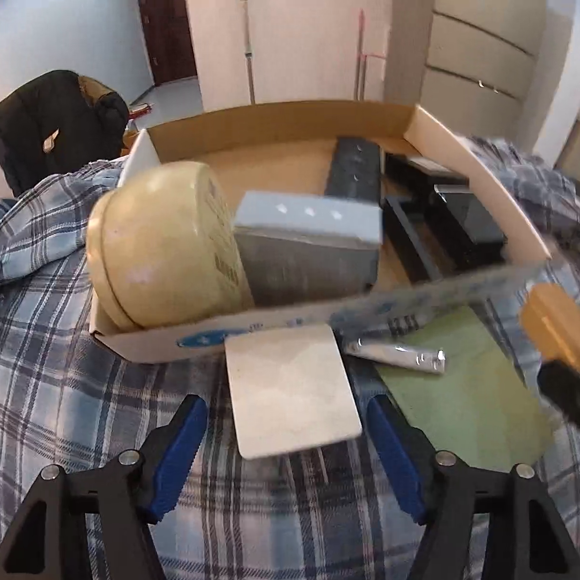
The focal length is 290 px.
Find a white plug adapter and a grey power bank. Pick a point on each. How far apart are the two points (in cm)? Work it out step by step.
White plug adapter: pixel (291, 388), depth ≈ 10.7 cm
Grey power bank: pixel (310, 239), depth ≈ 8.7 cm
Offset across the image ≈ 5.0 cm
Depth offset = 10.7 − 8.7 = 2.0 cm
Straight-line distance = √(offset across the image² + depth offset²) = √(5.0² + 2.0²) = 5.4 cm
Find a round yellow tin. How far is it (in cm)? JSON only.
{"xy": [162, 244], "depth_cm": 8.6}
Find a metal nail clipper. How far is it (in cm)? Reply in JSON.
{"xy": [396, 354], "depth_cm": 12.8}
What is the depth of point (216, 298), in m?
0.10
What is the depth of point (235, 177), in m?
0.20
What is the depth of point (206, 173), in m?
0.10
